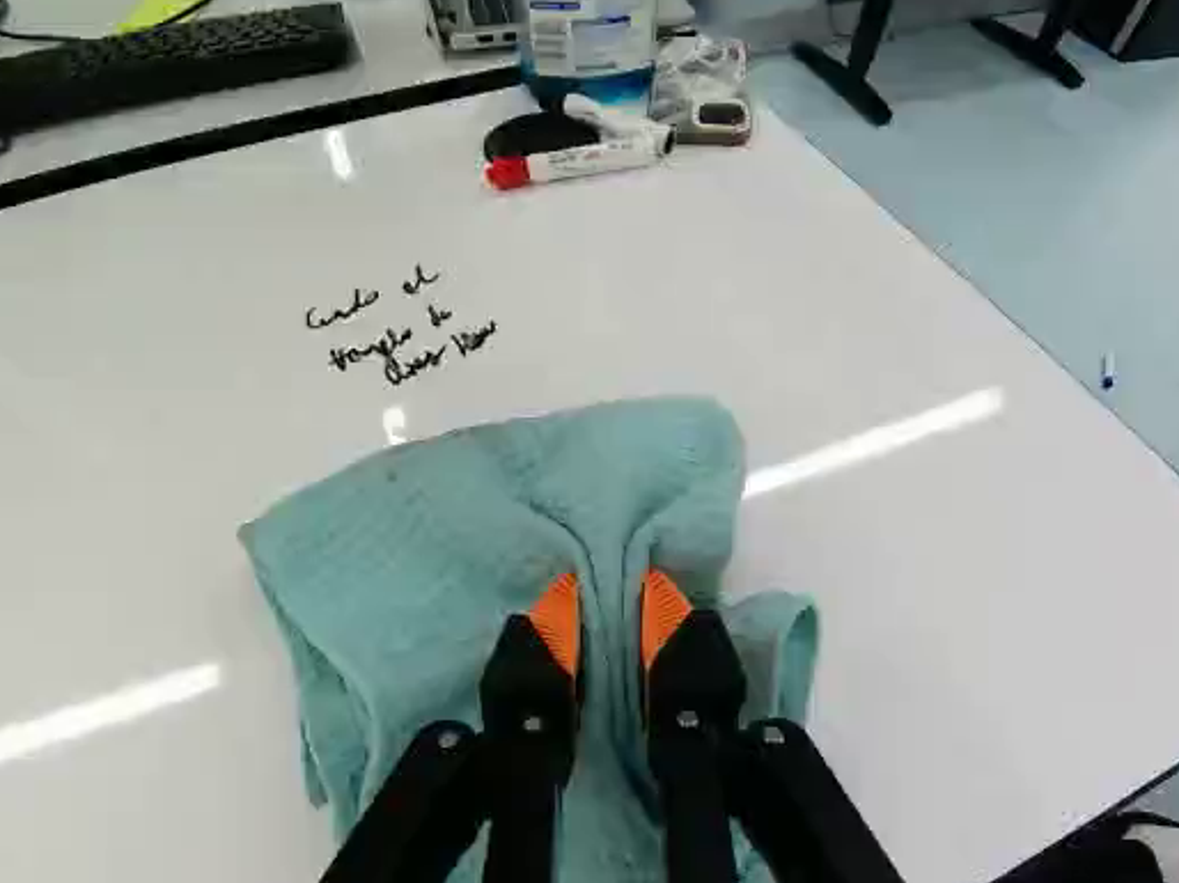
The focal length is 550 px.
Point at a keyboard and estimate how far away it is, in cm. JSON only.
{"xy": [67, 81], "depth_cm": 42.2}
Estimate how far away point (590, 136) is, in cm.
41.7
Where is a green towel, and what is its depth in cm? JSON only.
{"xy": [393, 567], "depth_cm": 20.4}
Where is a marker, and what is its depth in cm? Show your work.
Pixel: (618, 154)
Edges: (485, 176), (655, 150)
Span in the image = √((655 − 485)² + (176 − 150)²) = 172 px
Physical span ≈ 12.3 cm
Depth = focal length × physical span / span in the image = 550 × 12.3 / 172 = 39.3 cm
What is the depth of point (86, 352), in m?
0.31
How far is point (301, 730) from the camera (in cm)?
20.7
